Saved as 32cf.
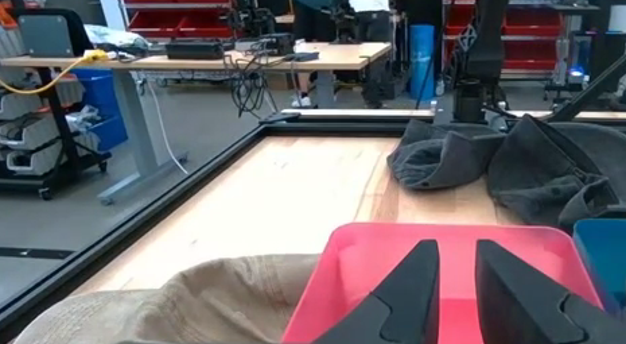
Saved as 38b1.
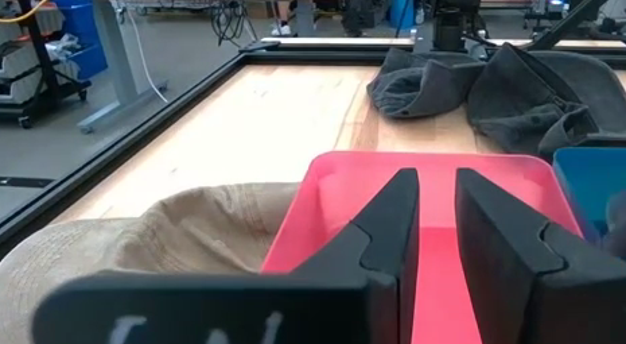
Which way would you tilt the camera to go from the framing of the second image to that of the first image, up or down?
up
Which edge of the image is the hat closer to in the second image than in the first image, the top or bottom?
top
